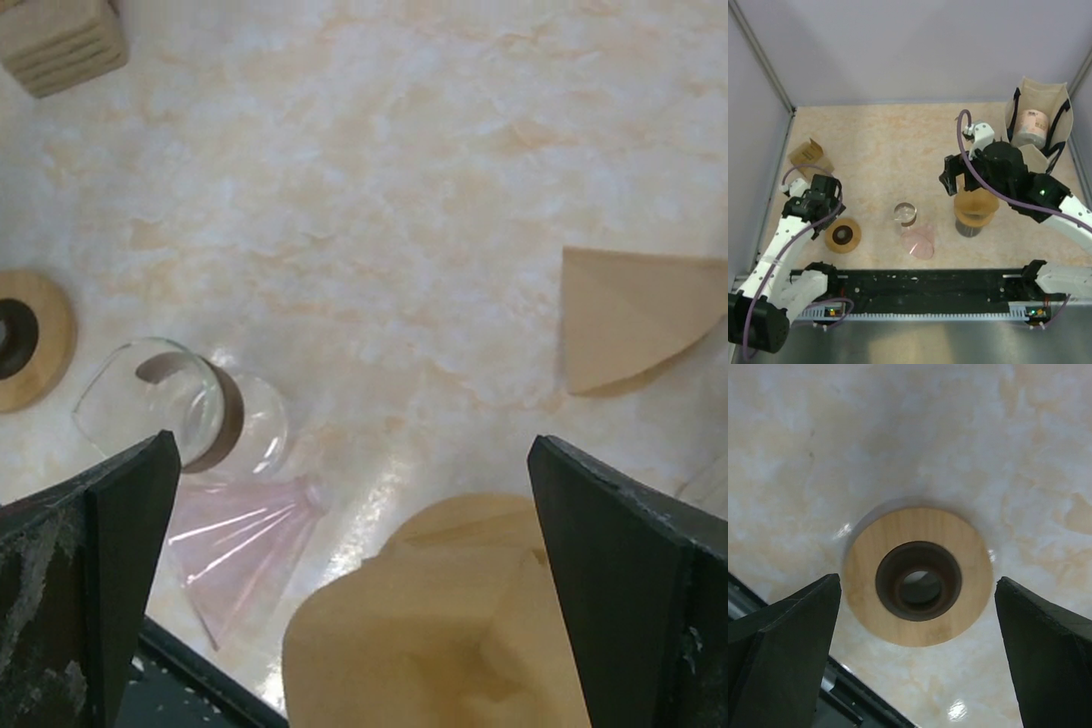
Can you see whether the opened filter located at column 429, row 630 or point column 604, row 600 is farther from the camera?
the opened filter located at column 429, row 630
Is point column 139, row 228 farther from the camera than point column 334, row 449, or is it the other way around?
point column 139, row 228
Range to point column 29, row 426 (inches)?
18.7 inches
Tell me if point column 712, row 49 is nearer to the camera than 30 inches. Answer yes or no.
yes
Checking: how far is point column 42, row 390 from my camera right now (inches)?
18.5 inches
Camera distance of point column 525, row 157 (inches)?
18.0 inches
